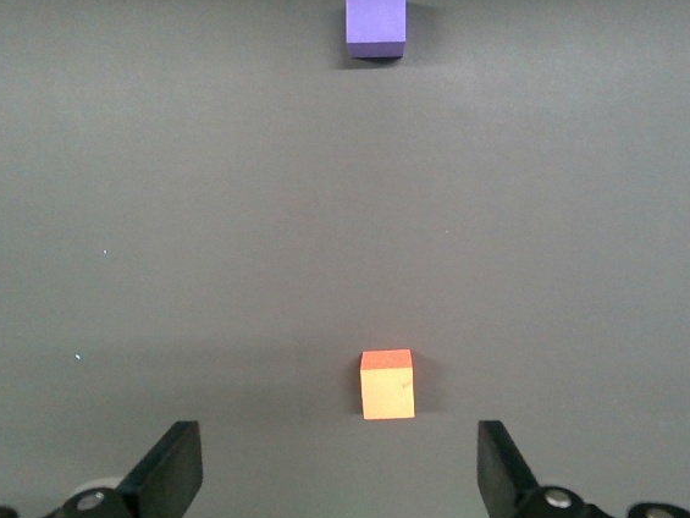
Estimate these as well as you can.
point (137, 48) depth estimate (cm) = 57.1
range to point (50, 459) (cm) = 67.0
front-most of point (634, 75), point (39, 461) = point (634, 75)
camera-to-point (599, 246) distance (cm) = 56.0
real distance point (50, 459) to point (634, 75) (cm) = 90.6
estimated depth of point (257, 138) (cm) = 57.5
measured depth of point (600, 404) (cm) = 59.1
